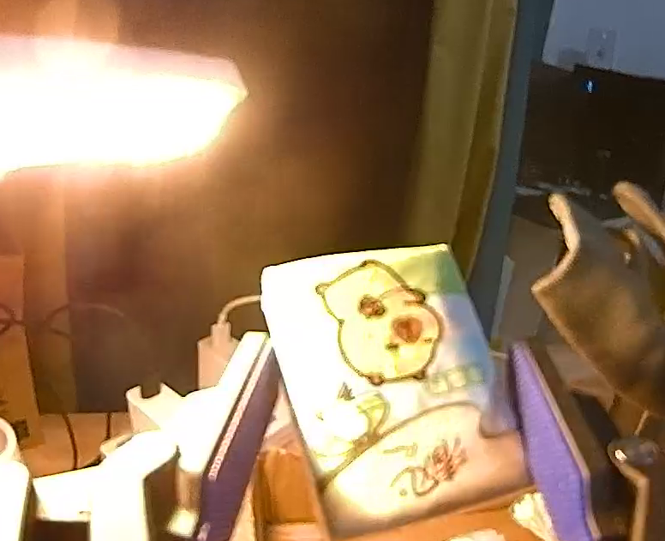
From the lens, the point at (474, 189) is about 98.7cm away.
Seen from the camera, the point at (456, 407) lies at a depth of 10.2cm.
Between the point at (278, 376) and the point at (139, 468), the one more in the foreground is the point at (139, 468).
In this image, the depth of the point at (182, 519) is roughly 7.2cm.
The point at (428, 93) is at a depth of 85.0cm.
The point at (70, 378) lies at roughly 45.9cm from the camera.
